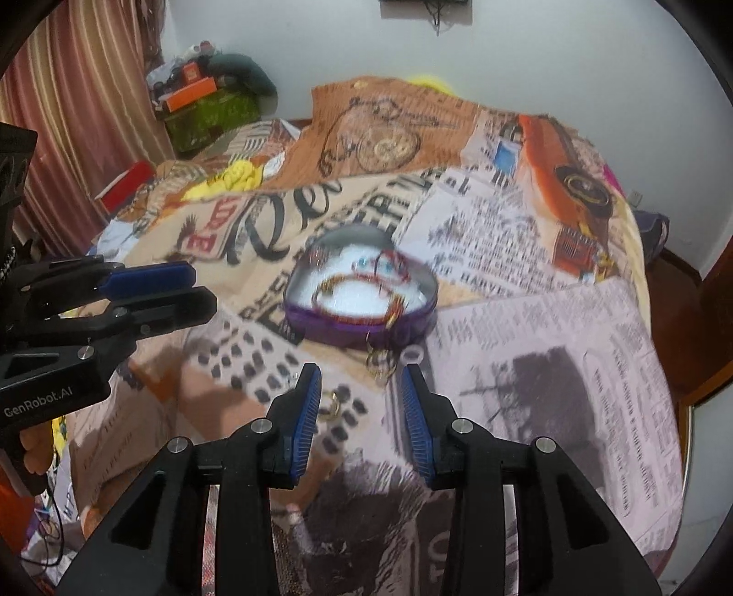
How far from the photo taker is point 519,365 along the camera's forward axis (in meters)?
0.17

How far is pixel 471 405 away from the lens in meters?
0.15

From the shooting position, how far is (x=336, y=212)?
28.3cm

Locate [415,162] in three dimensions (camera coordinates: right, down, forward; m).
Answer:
(0.104, -0.248, 0.452)

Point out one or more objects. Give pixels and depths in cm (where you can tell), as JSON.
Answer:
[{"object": "purple heart-shaped tin", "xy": [320, 321], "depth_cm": 16.9}, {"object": "white ring", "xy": [412, 354]}]

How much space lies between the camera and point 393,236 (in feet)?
0.87

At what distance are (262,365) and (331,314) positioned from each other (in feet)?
0.19

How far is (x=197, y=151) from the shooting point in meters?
1.30

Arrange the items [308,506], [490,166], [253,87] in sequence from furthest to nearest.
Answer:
1. [253,87]
2. [490,166]
3. [308,506]

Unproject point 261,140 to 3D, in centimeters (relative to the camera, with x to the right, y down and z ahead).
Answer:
(-35.2, -59.5, 87.6)

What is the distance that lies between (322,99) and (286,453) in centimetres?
73.0

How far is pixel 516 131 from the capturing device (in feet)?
1.70

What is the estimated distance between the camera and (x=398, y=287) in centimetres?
19.5

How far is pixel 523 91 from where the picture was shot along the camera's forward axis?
841 millimetres

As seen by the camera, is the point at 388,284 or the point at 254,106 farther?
the point at 254,106

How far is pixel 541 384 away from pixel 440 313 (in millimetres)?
92

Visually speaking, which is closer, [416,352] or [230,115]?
[416,352]

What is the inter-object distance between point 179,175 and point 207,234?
0.72 metres
